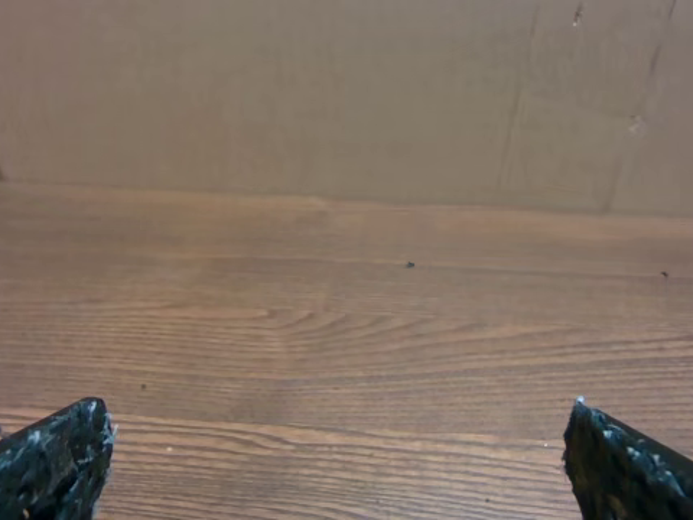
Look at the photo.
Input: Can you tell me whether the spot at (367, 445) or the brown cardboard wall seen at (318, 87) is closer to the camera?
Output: The spot at (367, 445).
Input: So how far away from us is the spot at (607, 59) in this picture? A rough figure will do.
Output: 531 millimetres.
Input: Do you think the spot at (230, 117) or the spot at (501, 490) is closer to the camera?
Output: The spot at (501, 490).
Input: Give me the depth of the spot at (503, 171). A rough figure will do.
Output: 599 millimetres.
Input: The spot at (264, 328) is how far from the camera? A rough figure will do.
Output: 383 millimetres.
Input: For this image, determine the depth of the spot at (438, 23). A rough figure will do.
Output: 522 millimetres.
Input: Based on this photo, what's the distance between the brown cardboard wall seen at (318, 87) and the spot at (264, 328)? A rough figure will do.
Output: 319 millimetres.
